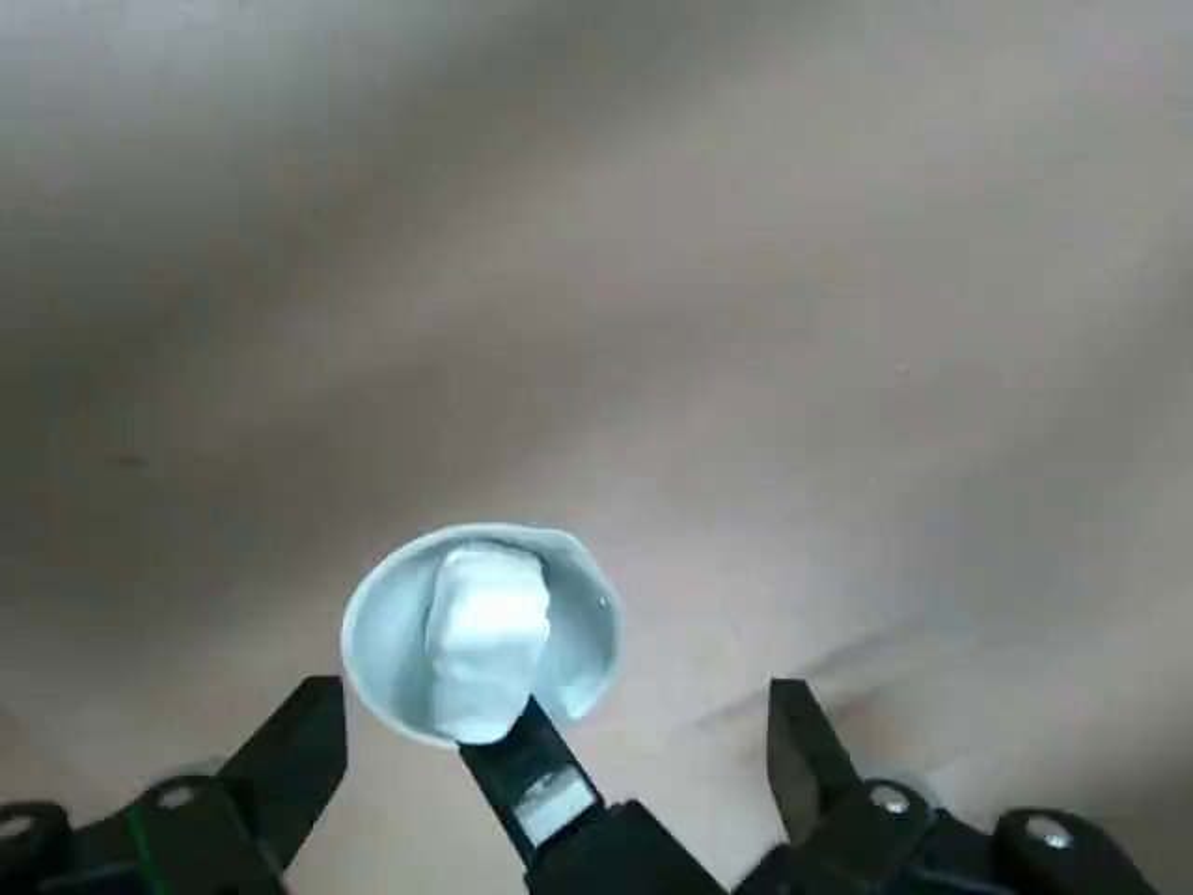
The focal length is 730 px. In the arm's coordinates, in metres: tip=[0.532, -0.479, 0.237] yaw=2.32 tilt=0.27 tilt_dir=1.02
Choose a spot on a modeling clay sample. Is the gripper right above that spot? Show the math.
Modeling clay sample: pixel (487, 636)
Spot straight below the gripper: (559, 547)
Error right in the image ≈ -0.019 m
Error up in the image ≈ -0.012 m
Image right, in the arm's axes = (cos(yaw), sin(yaw)) = (cos(2.32), sin(2.32)) = (-0.681, 0.732)
Image up, in the arm's axes = (-sin(yaw), cos(yaw)) = (-0.732, -0.681)
Move = error right * image right + error up * image up = -0.019 * (-0.681, 0.732) + (-0.012) * (-0.732, -0.681) = (0.022, -0.006) m
Goal = tip + move = (0.532, -0.479) + (0.022, -0.006) = (0.554, -0.485) m
Distance to move = sqrt(0.022^2 + (-0.006)^2) = 0.023 m
Lined up (within 0.02 m)? 0.023 >= 0.02, so no
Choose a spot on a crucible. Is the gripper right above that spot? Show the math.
Crucible: pixel (383, 644)
Spot straight below the gripper: (559, 547)
Error right in the image ≈ -0.050 m
Error up in the image ≈ -0.019 m
Image right, in the arm's axes = (cos(yaw), sin(yaw)) = (cos(2.32), sin(2.32)) = (-0.681, 0.732)
Image up, in the arm's axes = (-sin(yaw), cos(yaw)) = (-0.732, -0.681)
Move = error right * image right + error up * image up = -0.050 * (-0.681, 0.732) + (-0.019) * (-0.732, -0.681) = (0.048, -0.024) m
Goal = tip + move = (0.532, -0.479) + (0.048, -0.024) = (0.580, -0.503) m
Distance to move = sqrt(0.048^2 + (-0.024)^2) = 0.054 m
Lined up (within 0.02 m)? 0.054 >= 0.02, so no
